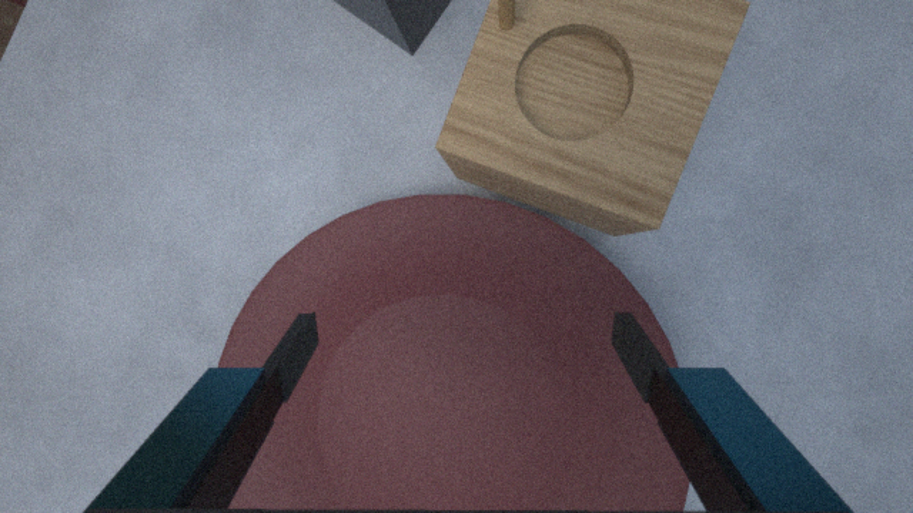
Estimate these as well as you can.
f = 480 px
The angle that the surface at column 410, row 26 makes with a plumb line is 0 degrees.
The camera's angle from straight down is 6 degrees.
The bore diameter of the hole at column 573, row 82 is 4 cm.
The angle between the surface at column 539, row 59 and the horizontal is 1 degree.
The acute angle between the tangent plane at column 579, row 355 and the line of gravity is 71 degrees.
